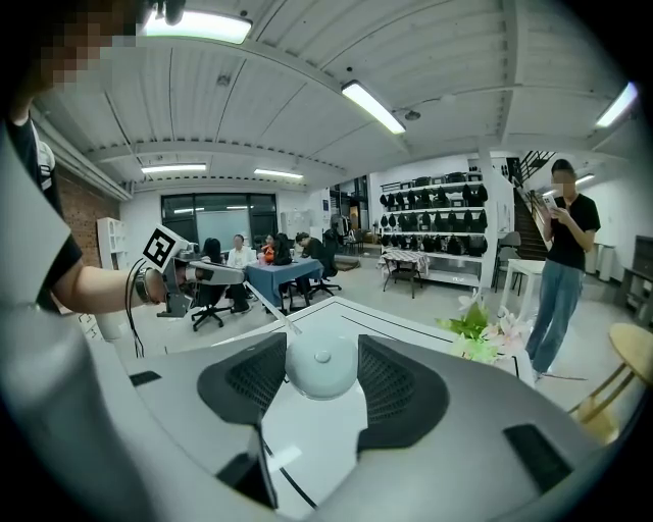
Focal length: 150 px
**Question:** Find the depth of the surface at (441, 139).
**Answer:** 2.14 meters.

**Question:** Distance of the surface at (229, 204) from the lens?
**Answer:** 4.19 meters.

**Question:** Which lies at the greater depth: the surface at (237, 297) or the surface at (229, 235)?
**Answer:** The surface at (229, 235).

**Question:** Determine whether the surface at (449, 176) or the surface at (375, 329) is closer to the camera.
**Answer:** The surface at (375, 329).

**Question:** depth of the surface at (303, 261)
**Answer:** 2.04 meters.

